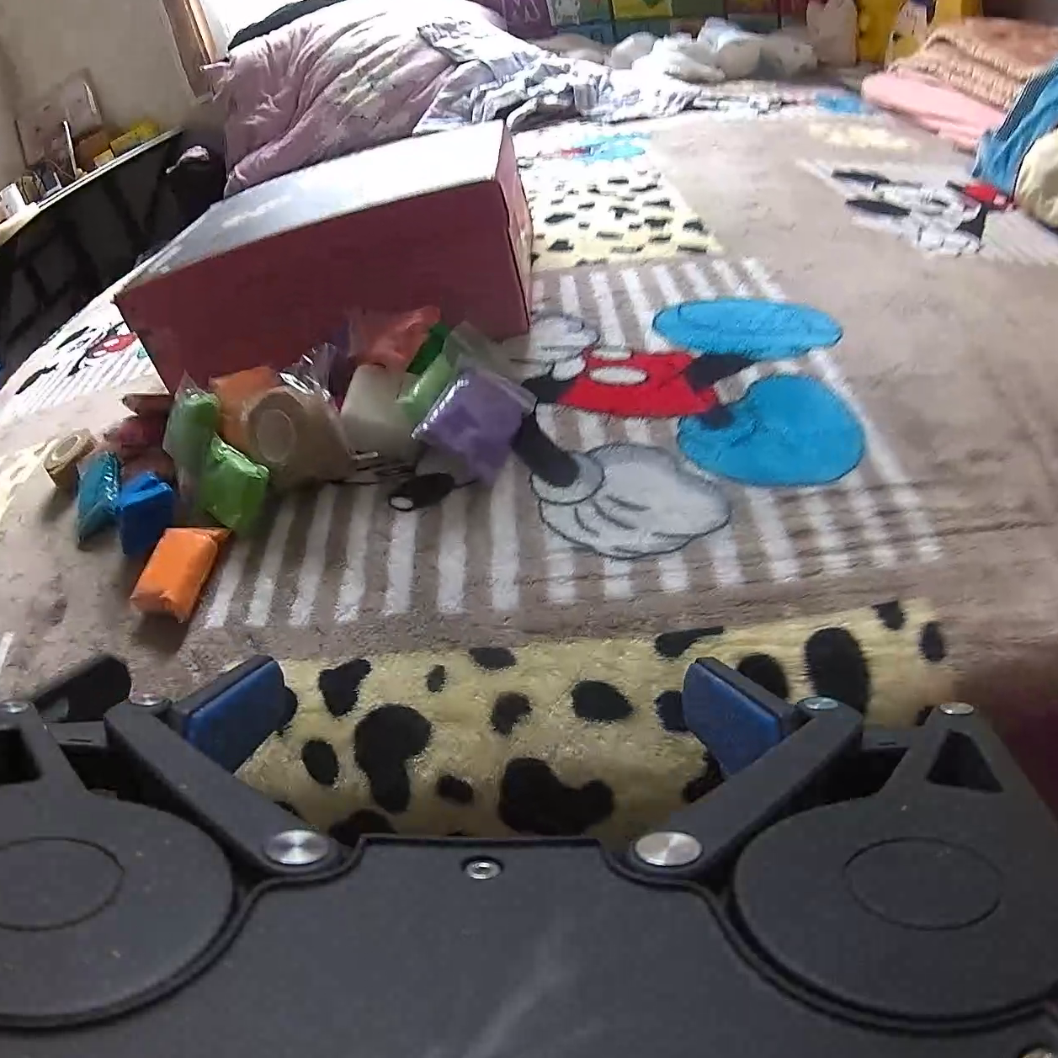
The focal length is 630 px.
How wide must the gripper open to fit around the purple packet at (475, 419)? Answer in metres. Leave out the unit. Answer: 0.043
what depth is the purple packet at (475, 419) at
Answer in metres. Leave out the unit. Answer: 0.304
how far apart the box at (346, 262) and the purple packet at (475, 419)
Answer in metres. Leave out the unit. Answer: 0.148
